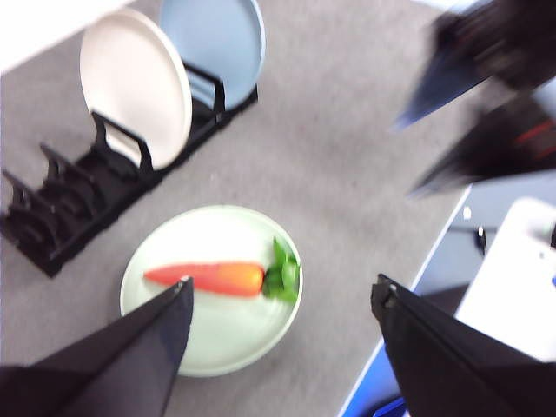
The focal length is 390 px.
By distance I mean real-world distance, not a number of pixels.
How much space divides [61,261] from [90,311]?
0.252 feet

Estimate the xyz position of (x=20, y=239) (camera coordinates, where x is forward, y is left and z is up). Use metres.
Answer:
(0.474, 0.315, -0.036)

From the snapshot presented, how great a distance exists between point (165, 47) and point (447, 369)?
18.47 inches

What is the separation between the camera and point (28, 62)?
73.1 cm

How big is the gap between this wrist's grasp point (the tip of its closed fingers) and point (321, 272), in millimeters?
346

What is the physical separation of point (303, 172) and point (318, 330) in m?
0.227

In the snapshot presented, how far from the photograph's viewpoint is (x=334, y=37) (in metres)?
0.754

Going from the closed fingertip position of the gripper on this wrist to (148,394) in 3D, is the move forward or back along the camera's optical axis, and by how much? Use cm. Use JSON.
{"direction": "back", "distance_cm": 3.5}

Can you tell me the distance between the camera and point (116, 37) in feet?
1.687

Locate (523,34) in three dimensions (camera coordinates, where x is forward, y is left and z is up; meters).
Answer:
(0.213, -0.129, 0.094)

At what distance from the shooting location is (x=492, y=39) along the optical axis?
227 millimetres

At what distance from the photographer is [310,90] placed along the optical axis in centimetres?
66.6

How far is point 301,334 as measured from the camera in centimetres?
42.9

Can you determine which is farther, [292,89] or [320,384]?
[292,89]

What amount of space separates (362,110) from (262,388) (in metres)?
0.439

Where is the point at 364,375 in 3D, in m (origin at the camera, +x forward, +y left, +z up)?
(0.403, -0.081, -0.170)

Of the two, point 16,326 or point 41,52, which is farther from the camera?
point 41,52

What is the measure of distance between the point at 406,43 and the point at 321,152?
0.321 metres

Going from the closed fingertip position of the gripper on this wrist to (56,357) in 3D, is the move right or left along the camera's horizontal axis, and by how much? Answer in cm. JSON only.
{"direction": "left", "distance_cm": 4.7}

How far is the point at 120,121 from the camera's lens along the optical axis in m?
0.562

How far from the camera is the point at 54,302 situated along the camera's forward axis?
455 millimetres

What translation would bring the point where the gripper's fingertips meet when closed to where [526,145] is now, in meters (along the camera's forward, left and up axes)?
(0.074, -0.126, 0.060)

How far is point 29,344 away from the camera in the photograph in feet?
1.404

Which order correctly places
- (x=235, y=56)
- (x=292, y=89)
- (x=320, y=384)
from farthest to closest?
1. (x=292, y=89)
2. (x=235, y=56)
3. (x=320, y=384)

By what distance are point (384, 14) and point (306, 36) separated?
0.176 metres

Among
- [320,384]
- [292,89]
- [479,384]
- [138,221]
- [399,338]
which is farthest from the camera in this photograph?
[292,89]

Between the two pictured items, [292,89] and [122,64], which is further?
[292,89]
